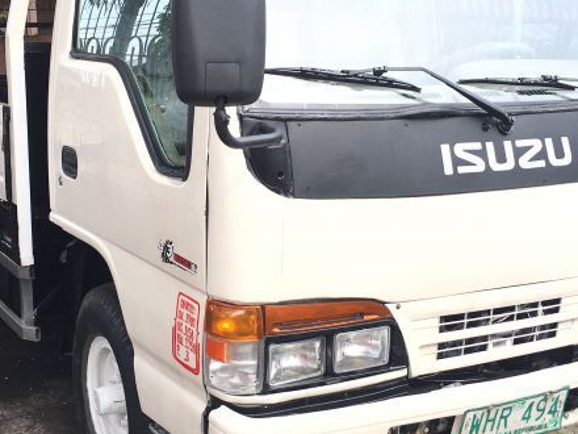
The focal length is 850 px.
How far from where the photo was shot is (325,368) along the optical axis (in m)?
2.45

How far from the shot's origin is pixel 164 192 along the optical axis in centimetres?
259

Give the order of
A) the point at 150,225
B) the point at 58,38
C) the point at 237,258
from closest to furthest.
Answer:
the point at 237,258, the point at 150,225, the point at 58,38

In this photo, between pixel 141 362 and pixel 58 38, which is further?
pixel 58 38

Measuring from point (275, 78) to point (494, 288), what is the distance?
0.93m

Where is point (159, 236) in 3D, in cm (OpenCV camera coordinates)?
(-41, 6, 265)

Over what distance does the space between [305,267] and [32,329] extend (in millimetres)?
1722

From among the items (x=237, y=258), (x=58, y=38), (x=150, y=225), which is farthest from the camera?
(x=58, y=38)

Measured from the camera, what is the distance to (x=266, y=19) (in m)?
2.23

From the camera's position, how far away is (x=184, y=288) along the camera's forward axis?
253 cm

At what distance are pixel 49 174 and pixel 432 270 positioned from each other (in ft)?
5.87

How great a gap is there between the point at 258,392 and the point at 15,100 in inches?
68.2

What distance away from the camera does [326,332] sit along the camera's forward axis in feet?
7.94

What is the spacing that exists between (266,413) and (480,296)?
2.45 feet

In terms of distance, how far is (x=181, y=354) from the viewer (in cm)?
252

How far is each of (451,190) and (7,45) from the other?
6.41 ft

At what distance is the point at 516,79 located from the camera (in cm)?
284

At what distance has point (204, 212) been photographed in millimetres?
2382

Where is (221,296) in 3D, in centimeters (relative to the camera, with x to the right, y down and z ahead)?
(-19, 22, 234)

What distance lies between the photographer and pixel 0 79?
659 cm

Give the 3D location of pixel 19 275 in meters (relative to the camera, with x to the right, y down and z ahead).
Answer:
(-1.14, 0.25, 3.54)
